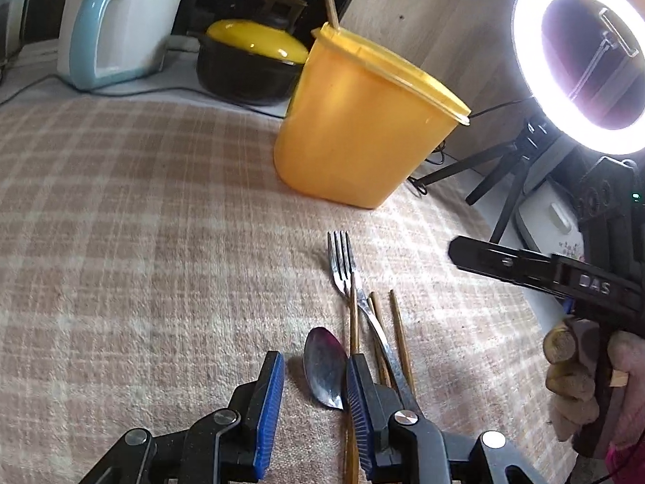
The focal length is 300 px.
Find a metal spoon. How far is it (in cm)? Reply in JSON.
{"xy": [325, 368], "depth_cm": 16.9}
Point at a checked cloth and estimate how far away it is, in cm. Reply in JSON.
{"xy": [121, 233], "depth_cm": 16.5}
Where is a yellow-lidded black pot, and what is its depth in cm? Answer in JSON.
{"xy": [250, 65], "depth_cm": 26.2}
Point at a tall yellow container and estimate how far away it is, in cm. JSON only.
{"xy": [356, 123], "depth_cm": 19.5}
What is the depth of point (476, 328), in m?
0.275
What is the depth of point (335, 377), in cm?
17.1
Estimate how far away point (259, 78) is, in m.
0.283
